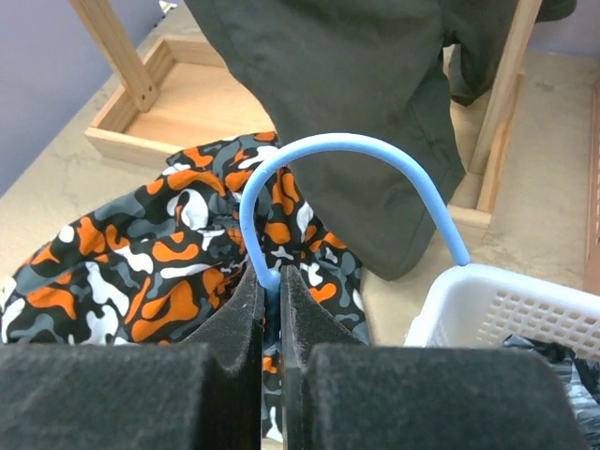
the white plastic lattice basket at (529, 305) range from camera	34 cm.
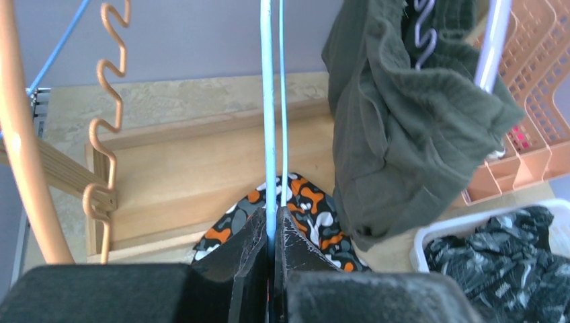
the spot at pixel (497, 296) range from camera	47 cm.
